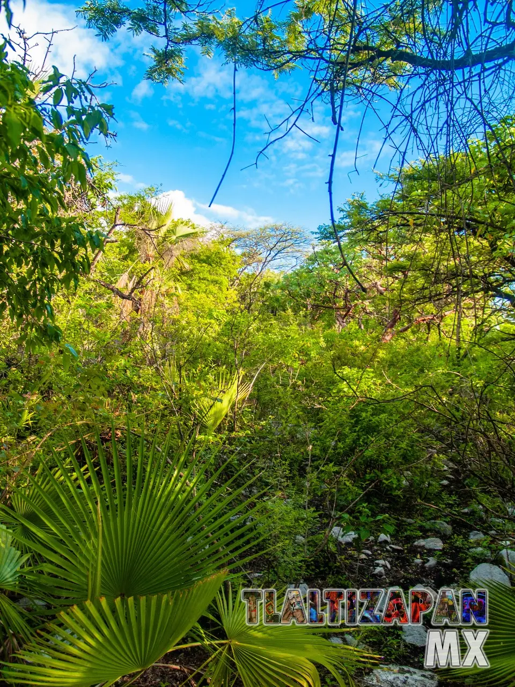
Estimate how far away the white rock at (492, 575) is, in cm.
285.7
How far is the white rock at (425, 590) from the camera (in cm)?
277.1
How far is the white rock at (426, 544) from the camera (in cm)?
342.6
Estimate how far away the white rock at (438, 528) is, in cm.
367.6
